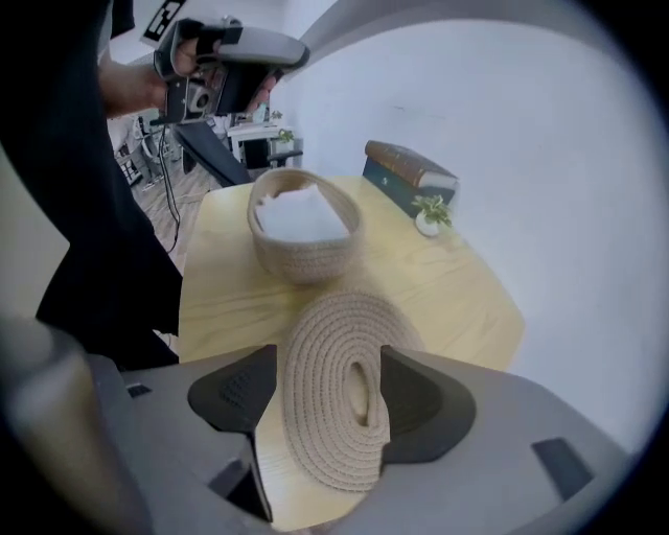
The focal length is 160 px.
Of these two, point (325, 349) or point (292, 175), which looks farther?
point (292, 175)

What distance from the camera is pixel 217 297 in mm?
176

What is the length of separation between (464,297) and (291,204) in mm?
325

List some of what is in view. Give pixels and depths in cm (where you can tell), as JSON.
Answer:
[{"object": "woven lid", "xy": [324, 335], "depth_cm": 16.9}, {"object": "rope lid", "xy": [336, 366]}, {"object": "open basket", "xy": [306, 259], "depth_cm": 15.1}, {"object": "table", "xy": [226, 304], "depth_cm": 17.3}]

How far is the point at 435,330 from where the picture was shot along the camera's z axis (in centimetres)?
19.1

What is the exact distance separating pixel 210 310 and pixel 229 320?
3.1cm

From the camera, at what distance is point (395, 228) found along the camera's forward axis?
12.49 inches

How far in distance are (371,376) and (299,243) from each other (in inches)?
6.22

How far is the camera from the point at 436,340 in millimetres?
183

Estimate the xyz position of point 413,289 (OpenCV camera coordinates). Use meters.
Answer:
(0.121, 0.034, 0.228)

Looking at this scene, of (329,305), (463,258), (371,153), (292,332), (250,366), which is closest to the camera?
(250,366)

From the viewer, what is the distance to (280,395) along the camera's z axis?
0.127 meters

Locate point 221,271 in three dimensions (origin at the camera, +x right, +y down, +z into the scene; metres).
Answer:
(-0.163, 0.005, 0.199)

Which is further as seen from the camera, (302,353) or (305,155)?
(305,155)

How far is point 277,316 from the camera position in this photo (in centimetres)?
17.7

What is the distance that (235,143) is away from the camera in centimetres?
95.4

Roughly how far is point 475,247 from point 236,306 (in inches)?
20.30

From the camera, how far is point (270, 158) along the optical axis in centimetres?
80.6
